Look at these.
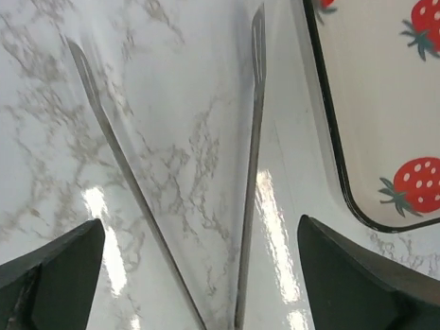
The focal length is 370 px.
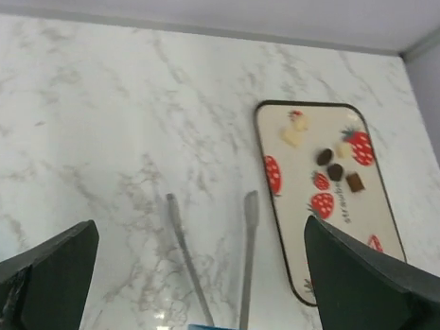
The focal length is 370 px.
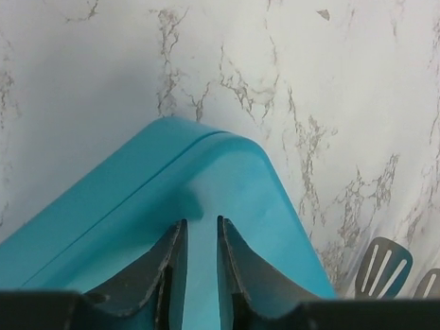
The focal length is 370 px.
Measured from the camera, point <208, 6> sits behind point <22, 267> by 6.1 cm.
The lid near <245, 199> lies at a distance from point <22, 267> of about 9.7 cm.
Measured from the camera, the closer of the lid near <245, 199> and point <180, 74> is the lid near <245, 199>.
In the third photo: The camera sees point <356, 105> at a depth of 28.8 cm.
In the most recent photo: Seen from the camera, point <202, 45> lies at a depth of 20.9 cm.
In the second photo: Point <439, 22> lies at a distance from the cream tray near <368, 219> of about 49.5 cm.
